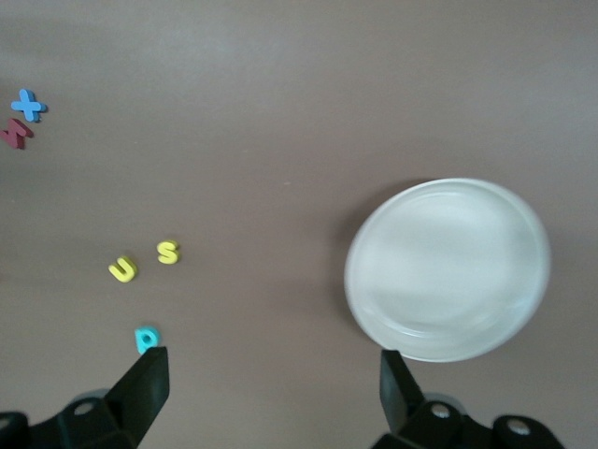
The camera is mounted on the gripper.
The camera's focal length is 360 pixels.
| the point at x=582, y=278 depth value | 38.3 centimeters |
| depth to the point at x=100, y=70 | 35.1 centimeters |
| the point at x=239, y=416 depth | 45.0 centimeters |
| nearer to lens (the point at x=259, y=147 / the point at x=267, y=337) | the point at x=259, y=147 |
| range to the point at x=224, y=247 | 39.2 centimeters |
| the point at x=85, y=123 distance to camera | 36.5 centimeters |
